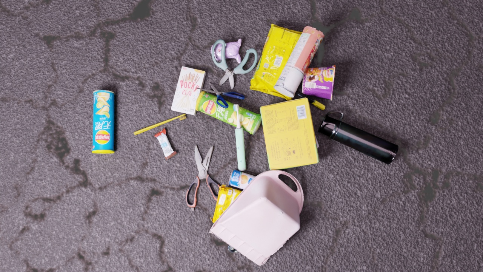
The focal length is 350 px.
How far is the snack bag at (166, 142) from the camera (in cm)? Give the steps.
Edges: (159, 131), (172, 156)
Actual size across the view: about 9.5 cm
Apparent size = sqrt((172 - 159)^2 + (156 - 131)^2) = 28 px
Depth = focal length * actual size / apparent size = 350 * 9.5 / 28 = 118.8 cm
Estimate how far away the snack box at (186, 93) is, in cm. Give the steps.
Edges: (194, 68), (182, 112)
Actual size across the view: about 15.7 cm
Apparent size = sqrt((194 - 182)^2 + (112 - 68)^2) = 46 px
Depth = focal length * actual size / apparent size = 350 * 15.7 / 46 = 119.5 cm
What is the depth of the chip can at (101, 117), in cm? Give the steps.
Edges: (102, 89), (102, 153)
Actual size across the view: about 21.8 cm
Apparent size = 153 - 89 = 64 px
Depth = focal length * actual size / apparent size = 350 * 21.8 / 64 = 119.2 cm
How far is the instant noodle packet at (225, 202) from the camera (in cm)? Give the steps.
Edges: (239, 189), (212, 221)
Actual size across the view: about 13.6 cm
Apparent size = sqrt((239 - 212)^2 + (221 - 189)^2) = 42 px
Depth = focal length * actual size / apparent size = 350 * 13.6 / 42 = 113.3 cm
